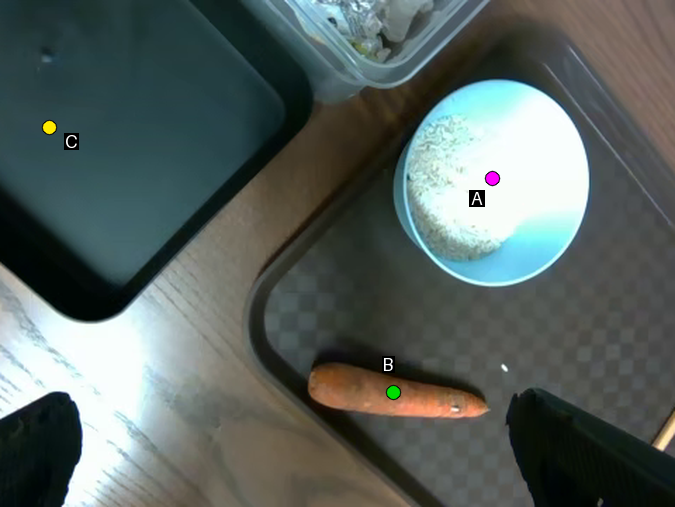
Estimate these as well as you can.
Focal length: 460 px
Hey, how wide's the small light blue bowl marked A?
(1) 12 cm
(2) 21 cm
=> 1
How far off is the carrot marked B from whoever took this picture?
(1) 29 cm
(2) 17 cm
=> 1
